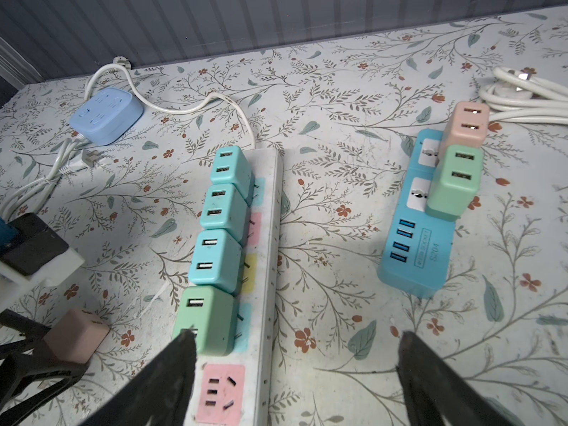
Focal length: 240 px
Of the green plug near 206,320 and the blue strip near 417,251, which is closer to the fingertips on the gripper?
The green plug.
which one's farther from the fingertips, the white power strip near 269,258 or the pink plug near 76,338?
The pink plug.
